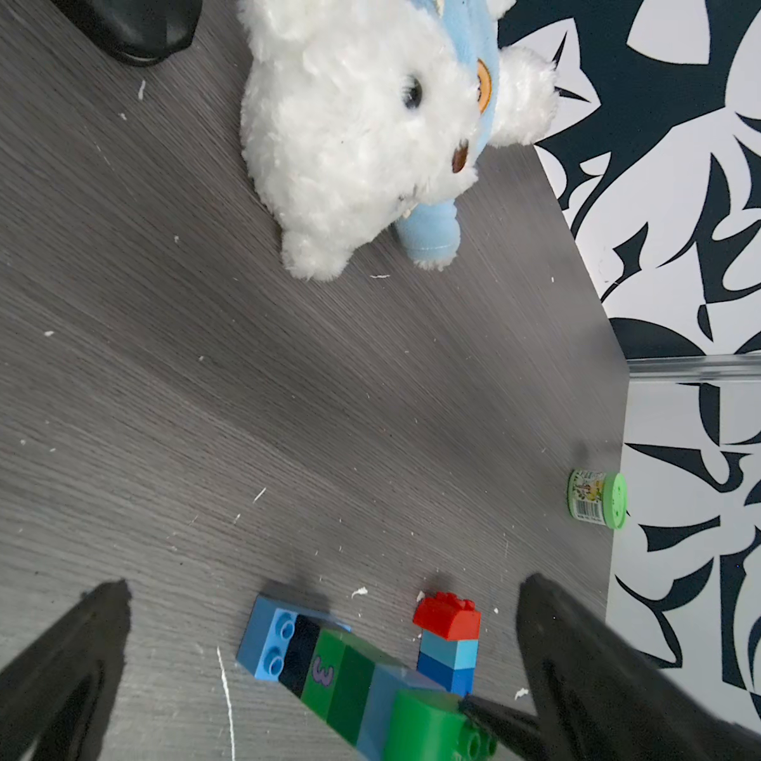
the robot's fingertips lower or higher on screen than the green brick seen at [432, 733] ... higher
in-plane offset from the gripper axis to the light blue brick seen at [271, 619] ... 2.5cm to the left and 12.6cm down
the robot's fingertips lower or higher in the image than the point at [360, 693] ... higher
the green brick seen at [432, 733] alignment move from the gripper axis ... 4.3cm to the right and 10.2cm down
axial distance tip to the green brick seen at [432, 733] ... 2.3cm
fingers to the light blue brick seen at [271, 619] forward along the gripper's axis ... 8.2cm
